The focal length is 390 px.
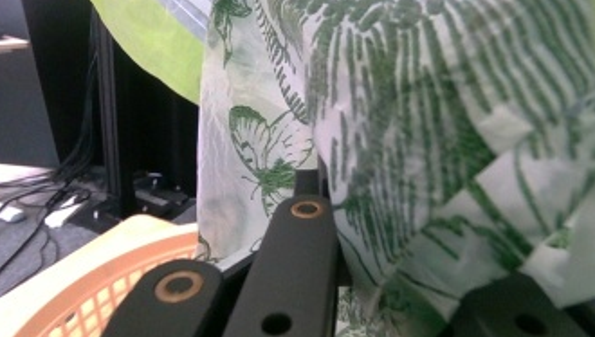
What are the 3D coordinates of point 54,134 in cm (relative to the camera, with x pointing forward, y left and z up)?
(180.1, 106.3, 15.2)

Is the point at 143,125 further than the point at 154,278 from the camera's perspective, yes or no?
Yes

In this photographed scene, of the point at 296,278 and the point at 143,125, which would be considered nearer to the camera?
the point at 296,278

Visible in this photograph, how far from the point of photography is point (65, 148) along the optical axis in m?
1.871

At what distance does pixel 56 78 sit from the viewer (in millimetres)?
1701

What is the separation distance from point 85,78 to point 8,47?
0.995 ft

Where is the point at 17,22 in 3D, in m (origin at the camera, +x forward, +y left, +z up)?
(1.568, 1.068, 0.560)

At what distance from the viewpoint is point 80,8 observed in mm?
1641

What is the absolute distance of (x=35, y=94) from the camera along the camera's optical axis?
5.605ft

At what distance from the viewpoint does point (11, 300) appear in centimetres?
56.6

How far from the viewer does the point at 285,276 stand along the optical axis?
6.1cm

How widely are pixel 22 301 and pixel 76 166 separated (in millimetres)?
1547

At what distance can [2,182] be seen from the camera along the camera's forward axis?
2000 mm

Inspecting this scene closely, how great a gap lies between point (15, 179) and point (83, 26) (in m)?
0.898

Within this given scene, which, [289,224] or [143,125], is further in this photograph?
[143,125]

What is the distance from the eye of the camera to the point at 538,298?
5.6 centimetres

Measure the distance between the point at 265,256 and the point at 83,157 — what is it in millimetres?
2083

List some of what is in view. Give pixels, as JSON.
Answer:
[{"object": "orange basket", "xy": [82, 305]}]
